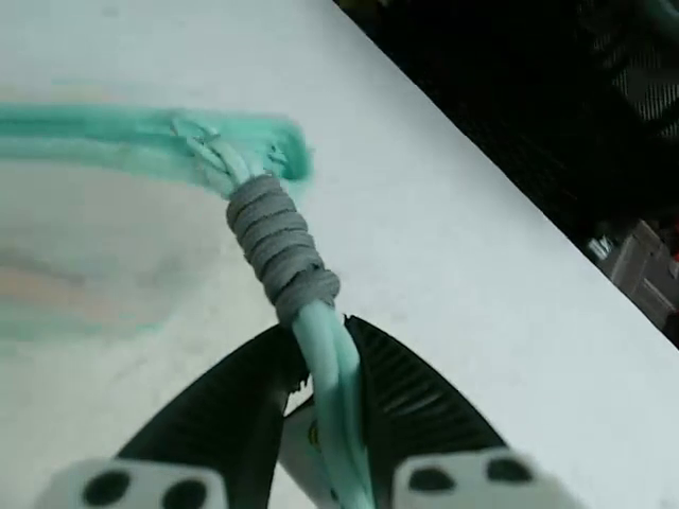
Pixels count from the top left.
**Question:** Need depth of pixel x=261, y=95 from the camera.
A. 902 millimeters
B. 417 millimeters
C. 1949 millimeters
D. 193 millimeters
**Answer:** B

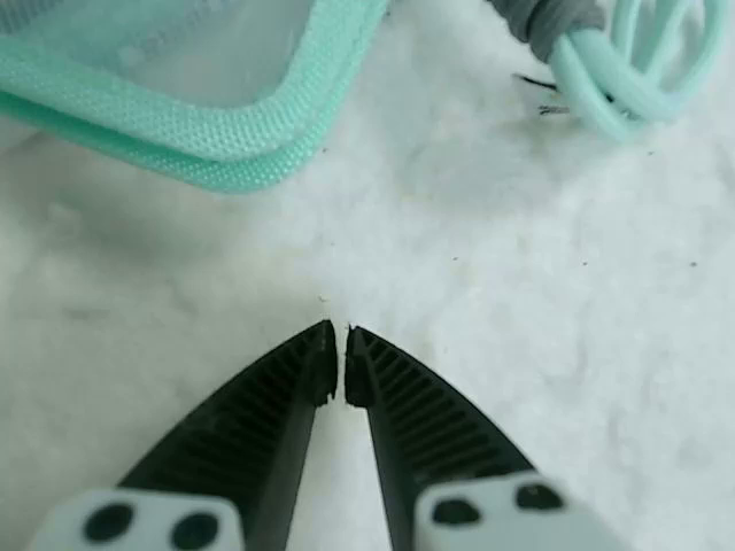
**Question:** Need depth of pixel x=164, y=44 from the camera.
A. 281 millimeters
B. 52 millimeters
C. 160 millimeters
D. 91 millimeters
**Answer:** C

